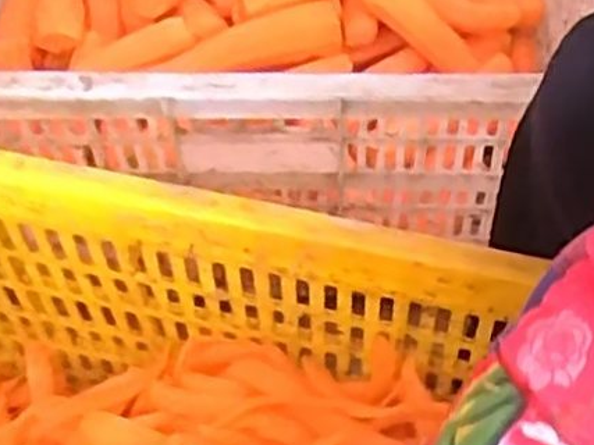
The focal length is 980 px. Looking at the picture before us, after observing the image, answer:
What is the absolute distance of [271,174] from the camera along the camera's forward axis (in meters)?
0.69

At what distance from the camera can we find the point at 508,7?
89.2cm

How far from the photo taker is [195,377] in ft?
2.00

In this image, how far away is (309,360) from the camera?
0.63 metres

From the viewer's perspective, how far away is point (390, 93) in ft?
1.97

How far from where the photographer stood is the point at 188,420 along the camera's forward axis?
589 mm

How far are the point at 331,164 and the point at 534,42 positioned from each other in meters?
0.34

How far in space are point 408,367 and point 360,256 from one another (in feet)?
0.33

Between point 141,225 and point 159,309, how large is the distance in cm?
9.6

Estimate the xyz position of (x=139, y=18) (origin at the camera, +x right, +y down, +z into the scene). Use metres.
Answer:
(-0.132, -0.175, 0.862)

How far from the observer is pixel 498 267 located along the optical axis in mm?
511

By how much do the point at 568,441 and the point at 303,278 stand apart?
317 mm

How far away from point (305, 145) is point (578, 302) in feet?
1.36

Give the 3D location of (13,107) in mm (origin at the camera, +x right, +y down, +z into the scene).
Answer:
(-170, -70, 625)

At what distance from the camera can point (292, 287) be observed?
0.57 metres

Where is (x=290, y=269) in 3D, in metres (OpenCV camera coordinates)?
(-0.003, 0.026, 0.551)

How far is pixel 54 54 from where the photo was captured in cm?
84.3

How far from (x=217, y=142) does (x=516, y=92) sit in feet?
0.66
